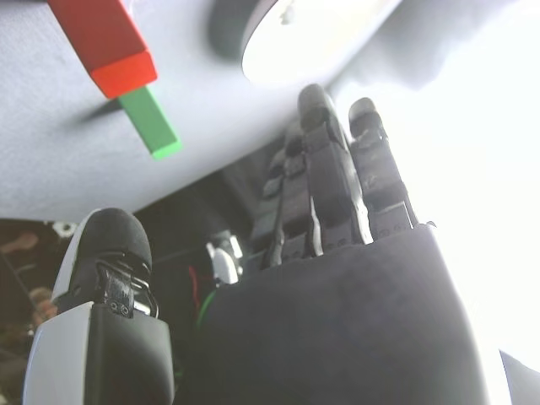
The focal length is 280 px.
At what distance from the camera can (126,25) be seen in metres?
0.124

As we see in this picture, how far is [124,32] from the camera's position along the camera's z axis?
0.123 metres

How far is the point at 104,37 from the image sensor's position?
12.2 centimetres

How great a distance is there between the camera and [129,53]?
12.4cm

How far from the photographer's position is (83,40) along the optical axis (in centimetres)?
12.0

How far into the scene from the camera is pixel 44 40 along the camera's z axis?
0.521 feet

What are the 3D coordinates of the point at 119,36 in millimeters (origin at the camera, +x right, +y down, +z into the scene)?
(-76, -80, 123)

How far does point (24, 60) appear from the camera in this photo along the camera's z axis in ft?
0.534

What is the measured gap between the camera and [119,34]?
0.123 m

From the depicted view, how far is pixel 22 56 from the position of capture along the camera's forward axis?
0.159 metres
